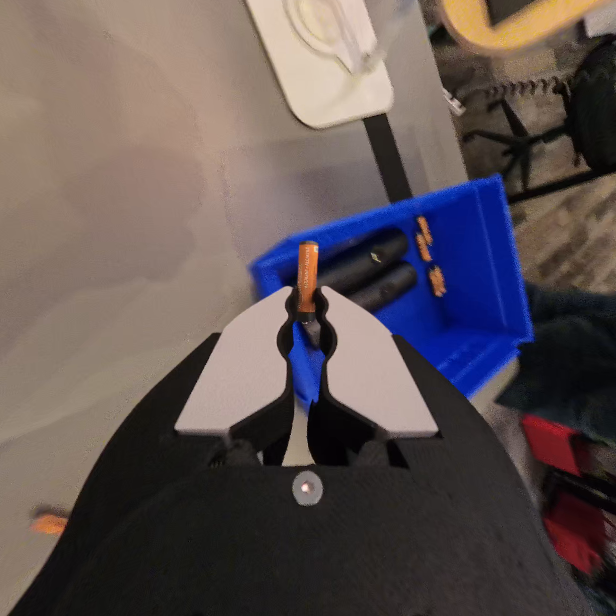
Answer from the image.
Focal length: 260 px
Input: The spot at pixel (136, 423) — depth?
[A] 92 mm
[B] 64 mm
Output: B
Input: Is the spot at pixel (524, 391) at less than 1400 mm from the camera?
[A] No
[B] Yes
Output: B
Input: i need the depth for the spot at pixel (482, 263)
[A] 342 mm
[B] 728 mm
Output: A
